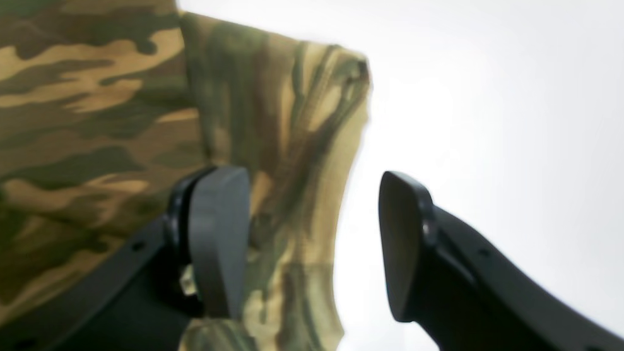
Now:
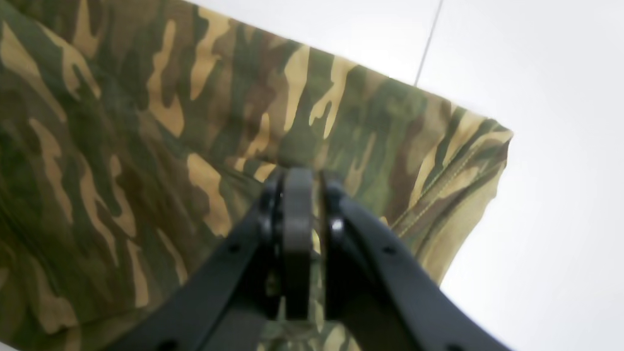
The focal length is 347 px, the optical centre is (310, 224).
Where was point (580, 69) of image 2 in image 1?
out of view
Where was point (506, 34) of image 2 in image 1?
out of view
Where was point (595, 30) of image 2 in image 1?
out of view
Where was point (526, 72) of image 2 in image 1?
out of view
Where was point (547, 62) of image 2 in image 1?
out of view
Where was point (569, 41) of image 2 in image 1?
out of view
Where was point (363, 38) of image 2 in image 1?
out of view
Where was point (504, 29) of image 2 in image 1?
out of view
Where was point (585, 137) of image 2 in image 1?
out of view
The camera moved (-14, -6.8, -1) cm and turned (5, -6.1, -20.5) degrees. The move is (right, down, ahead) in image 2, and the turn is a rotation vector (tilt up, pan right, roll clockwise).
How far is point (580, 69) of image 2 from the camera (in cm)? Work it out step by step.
Same point in image 1: out of view, so can't triangulate
Depth by eye ≈ 20.8 cm
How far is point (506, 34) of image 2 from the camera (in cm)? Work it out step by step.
Same point in image 1: out of view, so can't triangulate
Depth by eye ≈ 20.7 cm
